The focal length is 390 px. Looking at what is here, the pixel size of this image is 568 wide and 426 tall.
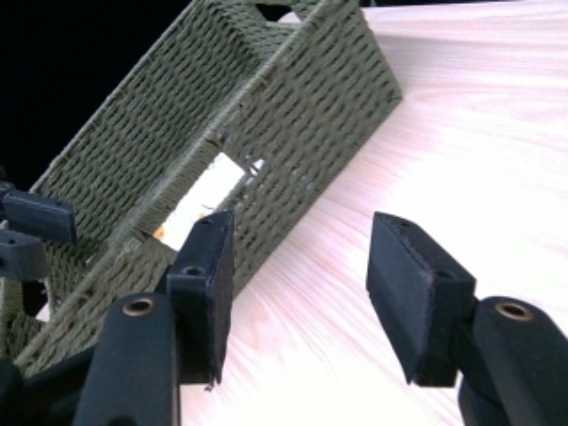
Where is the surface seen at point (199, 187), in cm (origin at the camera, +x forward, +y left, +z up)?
(42.5, 9.4, 2.9)

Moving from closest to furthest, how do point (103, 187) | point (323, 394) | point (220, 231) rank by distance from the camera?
1. point (220, 231)
2. point (323, 394)
3. point (103, 187)

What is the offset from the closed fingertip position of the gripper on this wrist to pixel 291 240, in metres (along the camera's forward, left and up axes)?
(0.229, -0.004, -0.018)

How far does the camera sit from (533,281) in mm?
225

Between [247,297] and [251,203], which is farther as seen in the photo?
[247,297]

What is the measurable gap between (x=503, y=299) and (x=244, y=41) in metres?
0.510

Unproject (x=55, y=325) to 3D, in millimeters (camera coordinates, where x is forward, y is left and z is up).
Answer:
(260, 159, -79)

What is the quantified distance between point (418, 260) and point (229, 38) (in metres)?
0.497

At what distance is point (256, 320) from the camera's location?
1.042 feet

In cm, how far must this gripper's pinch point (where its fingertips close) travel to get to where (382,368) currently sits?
17.0

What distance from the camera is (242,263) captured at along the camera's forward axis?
0.331 meters

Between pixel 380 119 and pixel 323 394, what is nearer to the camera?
pixel 323 394

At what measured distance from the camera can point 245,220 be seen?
31.6 centimetres

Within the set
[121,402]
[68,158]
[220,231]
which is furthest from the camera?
[68,158]

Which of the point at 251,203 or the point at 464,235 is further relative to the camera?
the point at 251,203

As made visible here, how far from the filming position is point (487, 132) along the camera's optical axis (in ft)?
0.955

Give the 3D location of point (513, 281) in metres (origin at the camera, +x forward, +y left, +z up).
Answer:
(0.230, -0.133, -0.040)

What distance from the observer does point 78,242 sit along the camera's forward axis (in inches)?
19.50

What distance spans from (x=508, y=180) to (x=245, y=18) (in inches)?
13.68

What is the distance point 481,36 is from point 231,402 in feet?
1.208

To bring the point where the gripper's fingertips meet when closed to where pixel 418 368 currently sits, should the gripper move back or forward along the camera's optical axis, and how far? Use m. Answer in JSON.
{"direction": "back", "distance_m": 0.037}

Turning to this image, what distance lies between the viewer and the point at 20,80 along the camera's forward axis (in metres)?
0.874

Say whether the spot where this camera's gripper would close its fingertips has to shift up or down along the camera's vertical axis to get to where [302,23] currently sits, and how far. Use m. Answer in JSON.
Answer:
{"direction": "up", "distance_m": 0.143}

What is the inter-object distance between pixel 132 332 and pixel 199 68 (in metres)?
0.491

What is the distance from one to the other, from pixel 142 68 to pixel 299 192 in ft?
0.902

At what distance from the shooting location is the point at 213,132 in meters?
0.270

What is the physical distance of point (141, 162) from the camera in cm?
50.2
